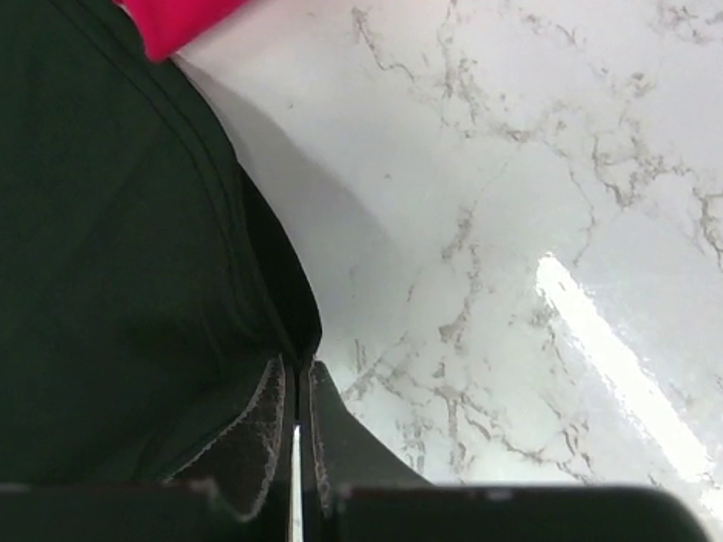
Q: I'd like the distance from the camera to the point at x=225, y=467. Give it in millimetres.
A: 81 mm
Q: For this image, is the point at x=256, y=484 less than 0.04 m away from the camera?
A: Nope
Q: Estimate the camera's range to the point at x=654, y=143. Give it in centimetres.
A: 17.5 cm
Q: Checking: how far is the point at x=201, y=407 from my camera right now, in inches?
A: 8.0 in
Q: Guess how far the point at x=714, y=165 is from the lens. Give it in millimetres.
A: 172 mm
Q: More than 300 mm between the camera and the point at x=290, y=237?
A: Nope
